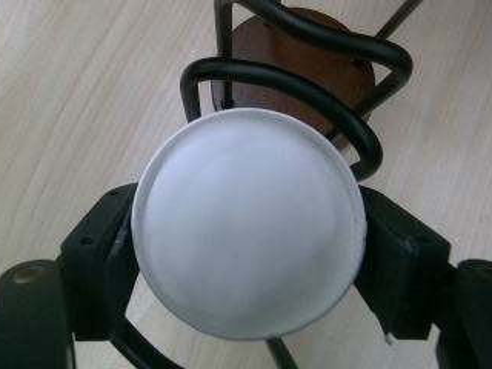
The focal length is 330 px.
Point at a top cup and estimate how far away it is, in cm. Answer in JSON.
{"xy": [249, 223], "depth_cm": 7.9}
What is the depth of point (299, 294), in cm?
7.7
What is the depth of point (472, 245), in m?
0.212
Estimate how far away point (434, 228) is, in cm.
21.4
